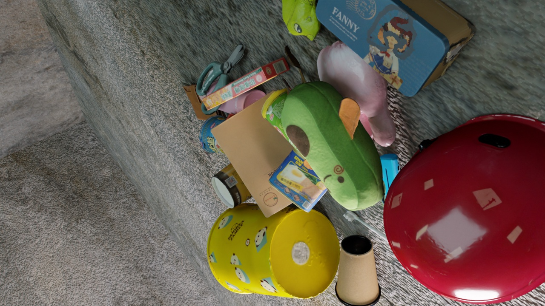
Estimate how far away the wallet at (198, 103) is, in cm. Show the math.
Edge pixels: (183, 85), (209, 117)
Actual size ≈ 10.7 cm
Size in the image = √((209 − 183)² + (117 − 85)²) = 41 px
Focal length ≈ 390 px
Distance from the camera = focal length × actual size ÷ size in the image = 390 × 10.7 ÷ 41 = 101.8 cm
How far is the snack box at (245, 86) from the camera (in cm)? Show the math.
Edge pixels: (203, 104), (287, 61)
Actual size ≈ 16.9 cm
Size in the image = √((287 − 203)² + (104 − 61)²) = 94 px
Distance from the camera = focal length × actual size ÷ size in the image = 390 × 16.9 ÷ 94 = 70.1 cm
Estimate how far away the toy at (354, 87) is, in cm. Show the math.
Edge pixels: (321, 50), (396, 133)
Actual size ≈ 15.8 cm
Size in the image = √((396 − 321)² + (133 − 50)²) = 112 px
Distance from the camera = focal length × actual size ÷ size in the image = 390 × 15.8 ÷ 112 = 55.0 cm
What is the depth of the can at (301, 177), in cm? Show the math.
Edge pixels: (279, 165), (320, 198)
Actual size ≈ 9.9 cm
Size in the image = √((320 − 279)² + (198 − 165)²) = 53 px
Distance from the camera = focal length × actual size ÷ size in the image = 390 × 9.9 ÷ 53 = 72.8 cm
